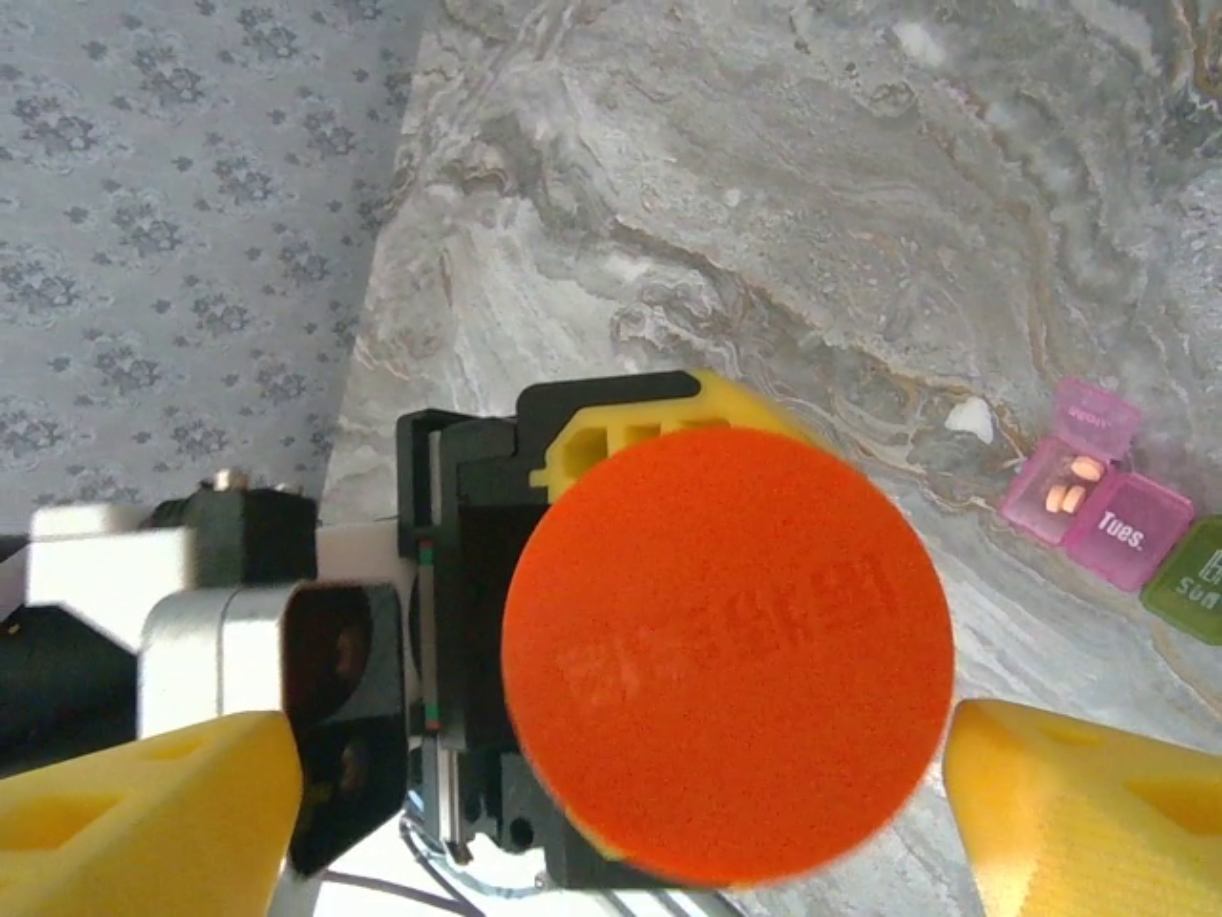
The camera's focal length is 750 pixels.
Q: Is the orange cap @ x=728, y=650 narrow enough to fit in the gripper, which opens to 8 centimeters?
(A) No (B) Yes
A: (B)
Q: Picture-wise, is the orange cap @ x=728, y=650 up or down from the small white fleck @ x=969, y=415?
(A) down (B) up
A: (A)
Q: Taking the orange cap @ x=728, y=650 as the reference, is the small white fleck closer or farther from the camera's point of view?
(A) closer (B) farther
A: (B)
